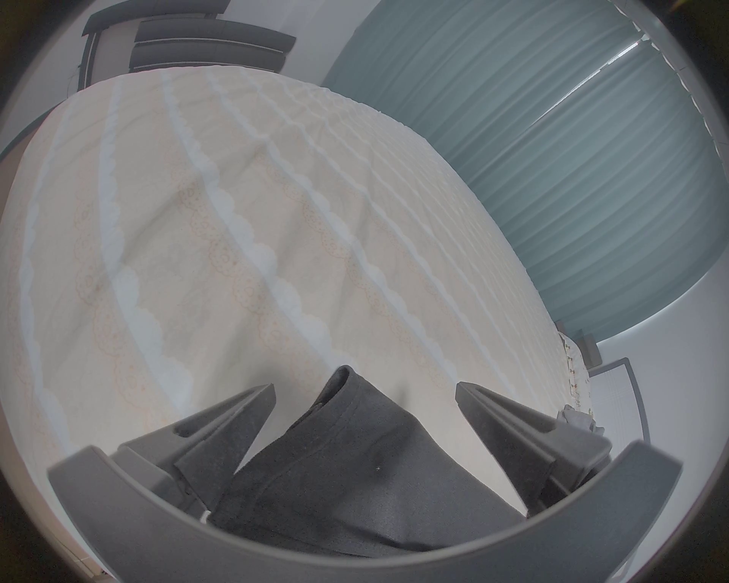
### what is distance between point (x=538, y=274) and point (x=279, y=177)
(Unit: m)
Best guess: 1.658m.

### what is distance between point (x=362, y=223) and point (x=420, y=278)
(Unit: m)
Best guess: 0.084m.

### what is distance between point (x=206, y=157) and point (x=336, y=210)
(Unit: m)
Best guess: 0.126m.

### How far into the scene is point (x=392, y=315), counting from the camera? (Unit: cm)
Roughly 16.0cm.

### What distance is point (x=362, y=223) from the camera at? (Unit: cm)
That's 18.9cm.

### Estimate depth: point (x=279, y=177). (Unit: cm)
About 15.4cm.

